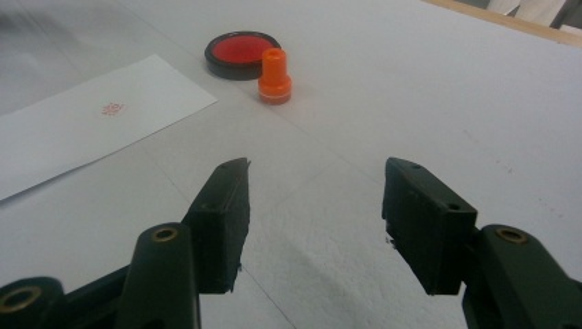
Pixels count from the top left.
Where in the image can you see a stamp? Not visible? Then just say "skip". (275, 77)
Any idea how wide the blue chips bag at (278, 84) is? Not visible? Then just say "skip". skip
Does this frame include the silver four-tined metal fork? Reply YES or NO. NO
